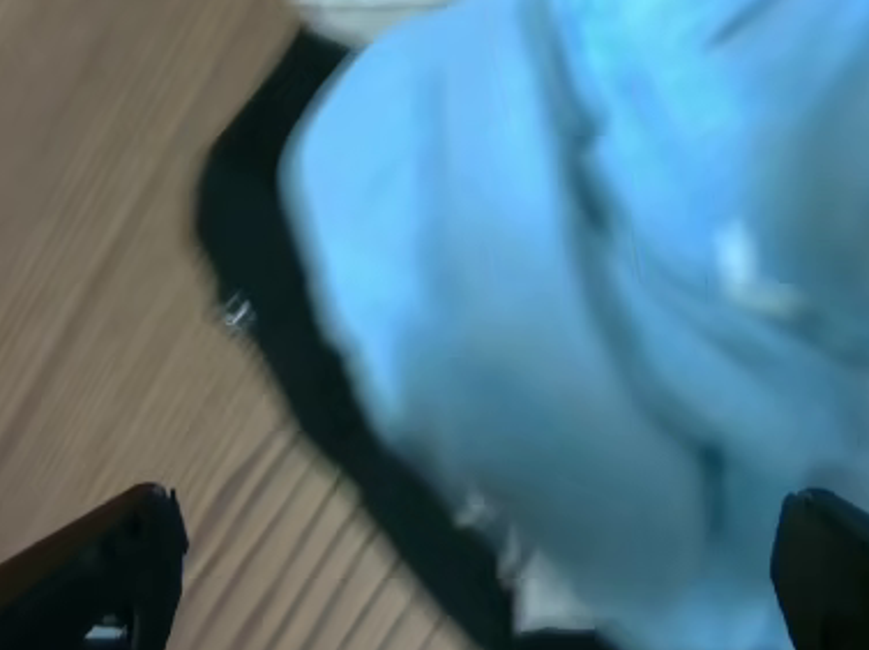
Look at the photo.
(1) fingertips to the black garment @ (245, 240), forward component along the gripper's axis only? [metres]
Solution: 0.119
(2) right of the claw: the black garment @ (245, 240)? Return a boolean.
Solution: false
